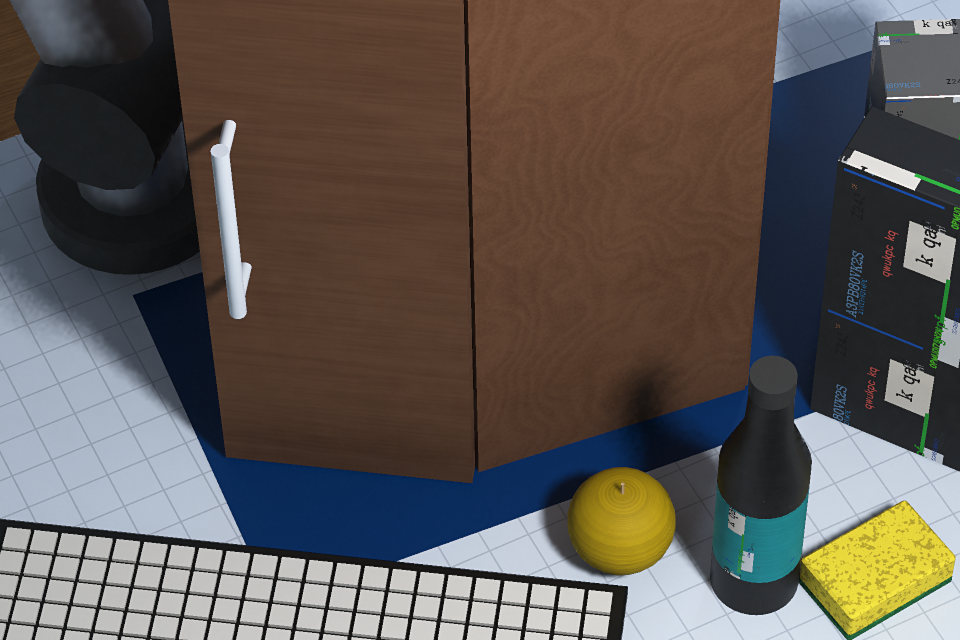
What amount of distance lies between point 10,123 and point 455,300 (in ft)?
4.82

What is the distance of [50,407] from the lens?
2.37 metres

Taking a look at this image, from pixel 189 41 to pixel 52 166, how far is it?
16.17 inches

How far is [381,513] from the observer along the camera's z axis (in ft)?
7.58

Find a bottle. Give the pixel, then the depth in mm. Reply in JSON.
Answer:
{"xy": [761, 497], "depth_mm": 2149}

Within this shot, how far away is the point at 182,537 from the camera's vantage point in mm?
2303

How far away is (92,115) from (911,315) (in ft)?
1.90

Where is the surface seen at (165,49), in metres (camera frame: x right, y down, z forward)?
(-0.219, -0.189, 2.341)

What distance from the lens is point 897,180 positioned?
213.3 cm

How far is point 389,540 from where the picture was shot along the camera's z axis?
2298 millimetres

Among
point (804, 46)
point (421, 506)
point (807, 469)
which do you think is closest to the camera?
point (807, 469)

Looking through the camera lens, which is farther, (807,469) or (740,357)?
(740,357)

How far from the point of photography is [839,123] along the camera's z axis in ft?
8.27

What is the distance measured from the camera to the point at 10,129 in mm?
3531

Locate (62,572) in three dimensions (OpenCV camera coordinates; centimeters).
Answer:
(-28.2, 17.0, 226.6)

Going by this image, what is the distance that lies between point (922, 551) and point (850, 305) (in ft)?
0.56

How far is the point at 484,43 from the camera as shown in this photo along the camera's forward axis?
1987 mm
